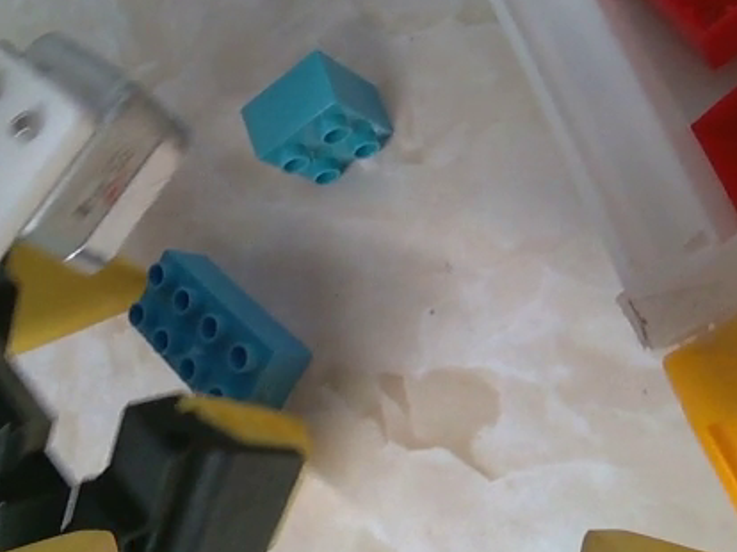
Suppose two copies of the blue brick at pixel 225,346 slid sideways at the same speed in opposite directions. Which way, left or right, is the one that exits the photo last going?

right

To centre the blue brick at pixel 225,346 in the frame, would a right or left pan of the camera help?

left

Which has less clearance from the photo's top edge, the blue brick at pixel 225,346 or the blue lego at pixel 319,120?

the blue lego

